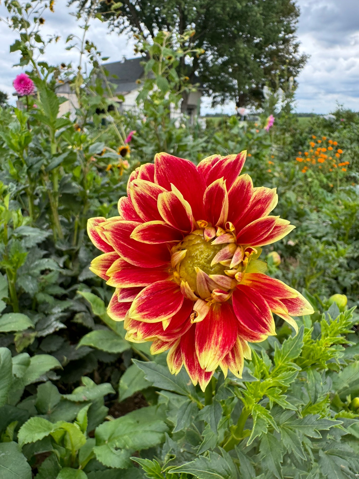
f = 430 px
**Estimate the camera's range to the yellow-green flower center.
(A) 41.9 centimeters (B) 27.2 centimeters (C) 17.7 centimeters**
B

**Answer this for the image: the dahlia petal @ (x=215, y=335) closer to the camera than the green leaf @ (x=133, y=430)?
(A) No (B) Yes**
B

**Tell me the distance between the camera and the green flower stem @ (x=237, y=431).
(A) 66.4 centimeters (B) 31.6 centimeters (C) 293.5 centimeters (D) 139.6 centimeters**
B

